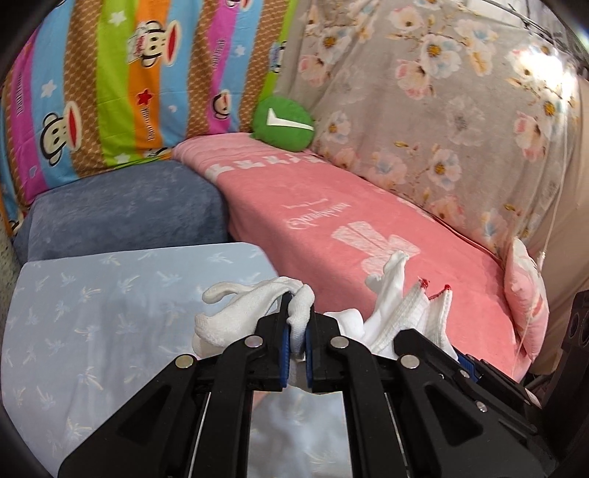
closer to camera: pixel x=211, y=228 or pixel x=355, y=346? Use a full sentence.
Between pixel x=211, y=228 and pixel x=355, y=346, the one closer to the camera is pixel x=355, y=346.

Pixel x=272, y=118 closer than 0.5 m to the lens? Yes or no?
no

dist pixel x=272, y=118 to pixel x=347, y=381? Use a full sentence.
In the real scene, pixel x=272, y=118 and pixel x=347, y=381 are separated by 1.239 m, point to point.

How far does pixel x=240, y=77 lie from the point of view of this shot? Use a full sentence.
The camera sees pixel x=240, y=77 at a depth of 0.848 m.

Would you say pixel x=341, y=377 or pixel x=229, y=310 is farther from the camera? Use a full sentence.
As for pixel x=341, y=377 and pixel x=229, y=310, the farther away is pixel x=229, y=310.

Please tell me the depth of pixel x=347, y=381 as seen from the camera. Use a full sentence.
Along the camera's viewing axis, pixel x=347, y=381 is 0.061 m out.

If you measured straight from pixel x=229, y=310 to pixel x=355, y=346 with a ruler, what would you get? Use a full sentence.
Pixel x=355, y=346 lies at a distance from pixel x=229, y=310 of about 0.074 m.

